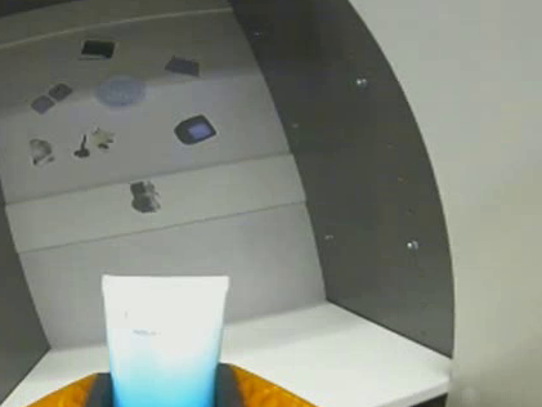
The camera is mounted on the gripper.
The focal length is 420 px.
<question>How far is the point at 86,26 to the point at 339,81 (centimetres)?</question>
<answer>45.7 centimeters</answer>
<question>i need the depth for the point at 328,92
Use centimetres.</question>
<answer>Approximately 45.3 centimeters.</answer>
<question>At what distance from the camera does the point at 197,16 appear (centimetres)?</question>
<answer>Around 65.7 centimeters.</answer>
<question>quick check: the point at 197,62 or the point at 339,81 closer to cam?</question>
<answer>The point at 339,81 is nearer the lens.</answer>
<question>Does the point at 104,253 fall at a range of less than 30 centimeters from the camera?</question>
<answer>no</answer>
